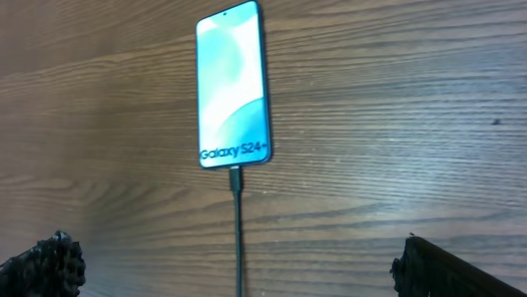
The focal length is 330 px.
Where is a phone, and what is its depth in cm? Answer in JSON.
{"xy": [233, 125], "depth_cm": 30.2}
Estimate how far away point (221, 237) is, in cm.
29.8
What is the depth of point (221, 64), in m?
0.321
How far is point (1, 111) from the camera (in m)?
0.537
